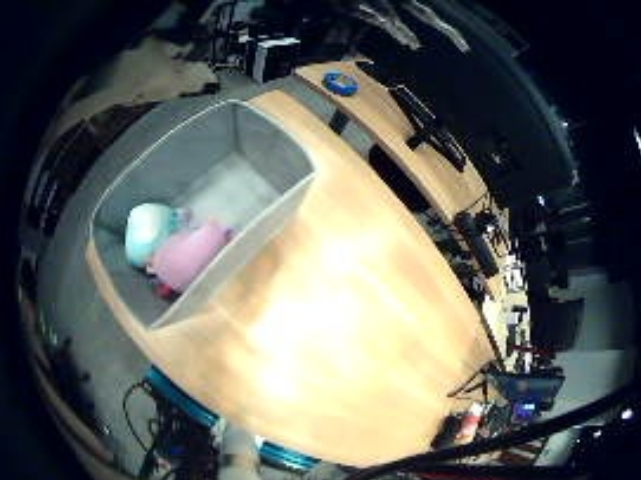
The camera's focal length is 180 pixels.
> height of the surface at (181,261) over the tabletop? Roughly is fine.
Its height is 12cm.
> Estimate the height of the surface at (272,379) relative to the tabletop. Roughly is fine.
It's 0cm up.
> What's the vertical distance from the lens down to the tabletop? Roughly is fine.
The camera is at 39cm.
